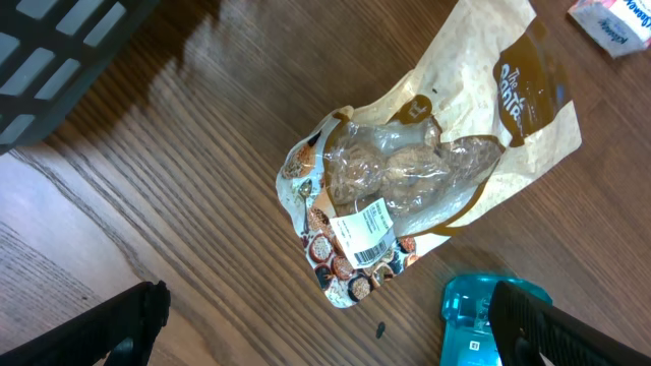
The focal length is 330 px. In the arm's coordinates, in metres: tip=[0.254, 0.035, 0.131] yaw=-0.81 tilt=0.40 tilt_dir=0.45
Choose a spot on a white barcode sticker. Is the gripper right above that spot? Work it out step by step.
White barcode sticker: pixel (362, 229)
Going straight down, the gripper lands at: (302, 222)
Gap right in the image: about 0.040 m
Gap up in the image: about -0.005 m
Image right, in the arm's axes = (cos(yaw), sin(yaw)) = (cos(-0.81), sin(-0.81)) = (0.689, -0.724)
Image up, in the arm's axes = (-sin(yaw), cos(yaw)) = (0.724, 0.689)
Move = gap right * image right + gap up * image up = 0.040 * (0.689, -0.724) + (-0.005) * (0.724, 0.689) = (0.024, -0.032) m
Target = tip + move = (0.254, 0.035) + (0.024, -0.032) = (0.278, 0.003) m
Length of the move = sqrt(0.024^2 + (-0.032)^2) = 0.040 m
Lined up (within 0.02 m)? 0.040 >= 0.02, so no
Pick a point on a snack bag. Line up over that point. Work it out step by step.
Snack bag: pixel (408, 163)
Going straight down, the gripper lands at: (302, 222)
Gap right in the image: about 0.066 m
Gap up in the image: about 0.039 m
Image right, in the arm's axes = (cos(yaw), sin(yaw)) = (cos(-0.81), sin(-0.81)) = (0.689, -0.724)
Image up, in the arm's axes = (-sin(yaw), cos(yaw)) = (0.724, 0.689)
Move = gap right * image right + gap up * image up = 0.066 * (0.689, -0.724) + 0.039 * (0.724, 0.689) = (0.074, -0.021) m
Target = tip + move = (0.254, 0.035) + (0.074, -0.021) = (0.328, 0.014) m
Length of the move = sqrt(0.074^2 + (-0.021)^2) = 0.077 m
Lined up before the move (within 0.02 m)? 0.077 >= 0.02, so no
